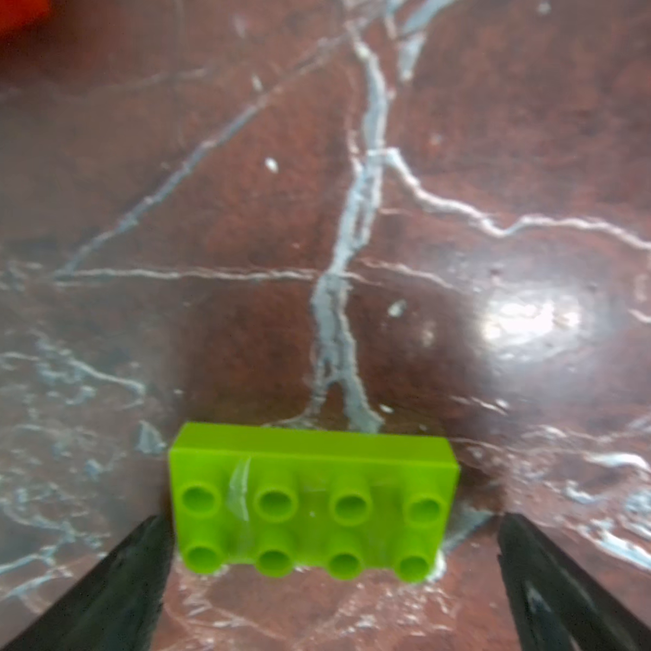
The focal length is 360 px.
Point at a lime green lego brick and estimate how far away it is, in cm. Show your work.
Location: (281, 498)
Opposite edges: (172, 496), (448, 512)
Span in the image = √((448 − 172)² + (512 − 496)²) = 276 px
Actual span ≈ 5.9 cm
Distance from the camera = focal length × actual span / span in the image = 360 × 5.9 / 276 = 7.7 cm
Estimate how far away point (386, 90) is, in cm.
6.4
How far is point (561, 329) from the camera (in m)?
0.080
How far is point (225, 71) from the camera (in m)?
0.062
